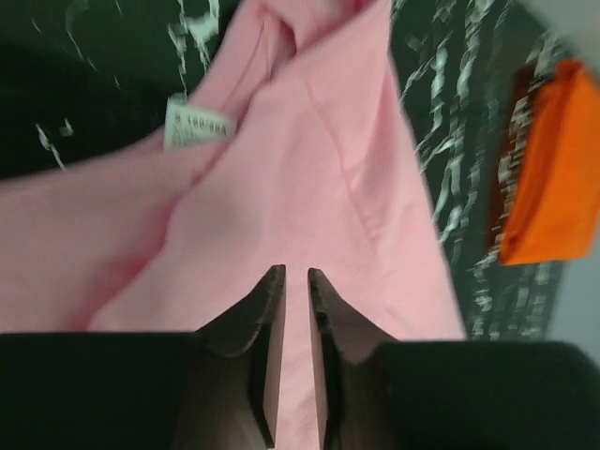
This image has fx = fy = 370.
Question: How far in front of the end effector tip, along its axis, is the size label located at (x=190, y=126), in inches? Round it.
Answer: Approximately 2 in.

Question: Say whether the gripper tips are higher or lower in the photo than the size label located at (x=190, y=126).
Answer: The gripper tips are lower in the photo.

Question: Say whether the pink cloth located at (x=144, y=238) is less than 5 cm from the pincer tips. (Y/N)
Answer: N.

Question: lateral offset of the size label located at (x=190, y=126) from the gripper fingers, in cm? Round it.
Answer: About 4 cm left.

